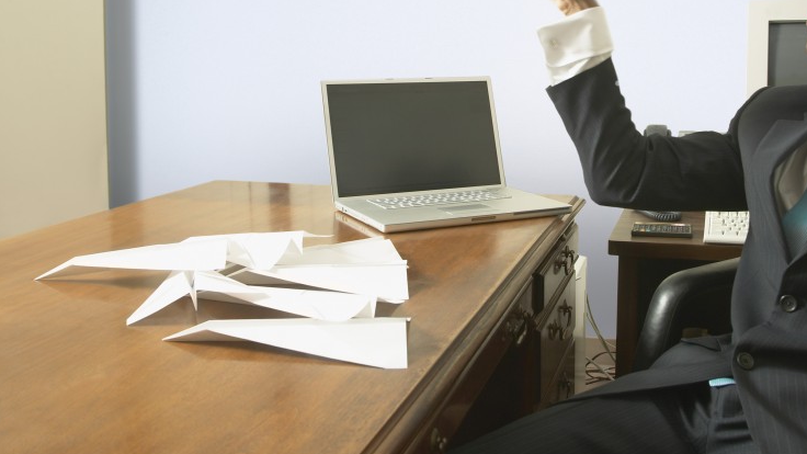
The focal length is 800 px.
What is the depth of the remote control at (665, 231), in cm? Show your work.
Opposite edges: (631, 229), (691, 230)
Actual span parallel to the image plane: about 14.1 cm
Span in pixels = sqrt((691 - 631)^2 + (230 - 229)^2) = 60 px
Distance from the camera = focal length * actual span / span in pixels = 800 * 14.1 / 60 = 188.0 cm
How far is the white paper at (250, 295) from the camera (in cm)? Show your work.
Opposite edges: (136, 308), (376, 303)
Actual span parallel to the image plane: about 31.2 cm
Span in pixels = sqrt((376 - 136)^2 + (308 - 303)^2) = 240 px
Distance from the camera = focal length * actual span / span in pixels = 800 * 31.2 / 240 = 104.0 cm
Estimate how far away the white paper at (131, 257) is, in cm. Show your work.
Opposite edges: (38, 276), (226, 266)
Actual span parallel to the image plane: about 28.4 cm
Span in pixels = sqrt((226 - 38)^2 + (276 - 266)^2) = 188 px
Distance from the camera = focal length * actual span / span in pixels = 800 * 28.4 / 188 = 120.9 cm
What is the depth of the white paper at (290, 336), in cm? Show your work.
Opposite edges: (165, 339), (407, 339)
Actual span parallel to the image plane: about 28.6 cm
Span in pixels = 407 - 165 = 242 px
Distance from the camera = focal length * actual span / span in pixels = 800 * 28.6 / 242 = 94.5 cm
